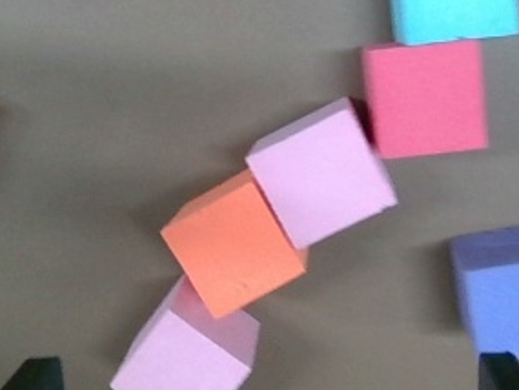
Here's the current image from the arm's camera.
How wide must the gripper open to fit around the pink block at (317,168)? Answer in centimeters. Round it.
6cm
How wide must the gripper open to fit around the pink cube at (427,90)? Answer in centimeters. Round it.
6cm
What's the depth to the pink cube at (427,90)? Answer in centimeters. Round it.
About 38cm from the camera.
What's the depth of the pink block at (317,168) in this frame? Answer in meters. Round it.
Maybe 0.39m.
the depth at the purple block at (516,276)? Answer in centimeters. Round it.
Depth: 39cm.
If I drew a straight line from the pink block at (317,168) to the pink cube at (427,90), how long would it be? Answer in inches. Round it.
About 3in, straight-line.
